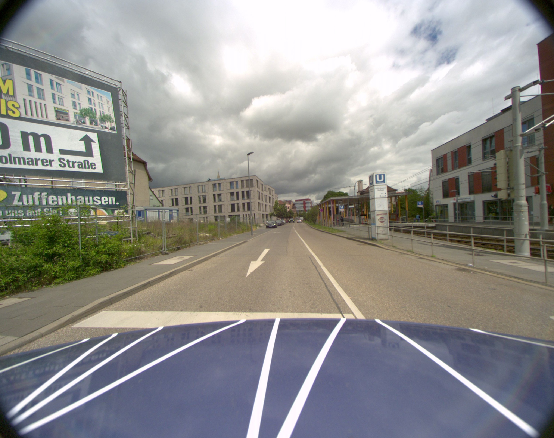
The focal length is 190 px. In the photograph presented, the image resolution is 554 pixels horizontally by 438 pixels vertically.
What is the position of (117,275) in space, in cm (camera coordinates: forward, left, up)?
(598, 495, -168)

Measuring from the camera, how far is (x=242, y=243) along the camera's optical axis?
1288 cm

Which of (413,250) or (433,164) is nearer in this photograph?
(413,250)

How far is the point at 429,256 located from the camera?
811 cm

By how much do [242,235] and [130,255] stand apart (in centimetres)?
1352

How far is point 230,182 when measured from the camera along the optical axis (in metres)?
58.5

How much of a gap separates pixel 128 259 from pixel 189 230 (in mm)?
9616

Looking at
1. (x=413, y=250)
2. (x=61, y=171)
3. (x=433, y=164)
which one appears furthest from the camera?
(x=433, y=164)

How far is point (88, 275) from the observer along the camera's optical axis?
17.7 ft

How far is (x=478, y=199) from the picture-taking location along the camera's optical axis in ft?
83.0

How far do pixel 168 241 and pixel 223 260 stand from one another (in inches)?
155

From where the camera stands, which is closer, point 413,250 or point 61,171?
point 61,171

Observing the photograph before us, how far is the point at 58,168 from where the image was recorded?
6880 millimetres

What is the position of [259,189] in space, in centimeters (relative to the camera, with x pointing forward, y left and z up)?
(5927, 559, 963)

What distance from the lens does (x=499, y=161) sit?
721 cm

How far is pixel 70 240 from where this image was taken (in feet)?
18.4

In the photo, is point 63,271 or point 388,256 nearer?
point 63,271

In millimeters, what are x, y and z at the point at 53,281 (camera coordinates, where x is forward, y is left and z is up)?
(4881, 5629, -1519)

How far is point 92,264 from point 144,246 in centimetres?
277

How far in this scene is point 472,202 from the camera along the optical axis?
26407 millimetres

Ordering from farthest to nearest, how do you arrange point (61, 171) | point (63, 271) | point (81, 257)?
point (61, 171) → point (81, 257) → point (63, 271)

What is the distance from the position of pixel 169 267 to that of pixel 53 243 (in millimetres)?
2867

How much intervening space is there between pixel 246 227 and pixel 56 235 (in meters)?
20.3
